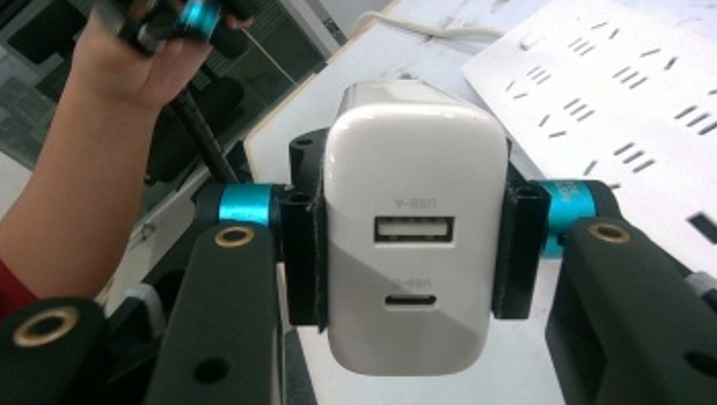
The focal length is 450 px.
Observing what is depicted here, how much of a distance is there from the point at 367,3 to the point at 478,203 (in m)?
2.000

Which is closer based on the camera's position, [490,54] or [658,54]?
[658,54]

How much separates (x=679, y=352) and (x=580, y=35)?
23.6cm

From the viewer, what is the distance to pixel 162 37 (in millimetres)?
211

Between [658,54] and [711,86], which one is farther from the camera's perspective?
[658,54]

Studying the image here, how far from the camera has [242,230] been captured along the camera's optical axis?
0.218 feet

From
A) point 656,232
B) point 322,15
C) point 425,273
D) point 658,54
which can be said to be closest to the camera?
point 425,273

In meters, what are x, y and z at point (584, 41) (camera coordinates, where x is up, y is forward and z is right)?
(0.085, 0.231, 0.120)

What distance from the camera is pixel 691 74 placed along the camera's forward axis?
0.179 meters

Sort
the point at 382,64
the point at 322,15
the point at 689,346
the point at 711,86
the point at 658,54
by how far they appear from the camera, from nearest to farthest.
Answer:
the point at 689,346 < the point at 711,86 < the point at 658,54 < the point at 382,64 < the point at 322,15

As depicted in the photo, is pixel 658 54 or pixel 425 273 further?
pixel 658 54

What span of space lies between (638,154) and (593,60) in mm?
72

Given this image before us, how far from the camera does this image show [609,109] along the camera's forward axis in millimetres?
194

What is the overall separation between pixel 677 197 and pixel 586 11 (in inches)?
5.66

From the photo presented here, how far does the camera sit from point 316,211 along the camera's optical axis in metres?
0.066

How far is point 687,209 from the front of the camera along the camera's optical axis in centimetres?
14.7

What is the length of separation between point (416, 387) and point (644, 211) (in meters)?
0.120

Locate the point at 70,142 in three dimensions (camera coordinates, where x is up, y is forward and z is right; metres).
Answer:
(0.042, 0.307, -0.200)

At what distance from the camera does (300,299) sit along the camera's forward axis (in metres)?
0.071

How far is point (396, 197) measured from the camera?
0.065m

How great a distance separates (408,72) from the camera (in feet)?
1.315

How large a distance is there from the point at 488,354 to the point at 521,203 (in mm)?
146

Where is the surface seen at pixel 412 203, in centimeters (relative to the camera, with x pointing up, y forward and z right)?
(0.0, 6.5, 0.8)
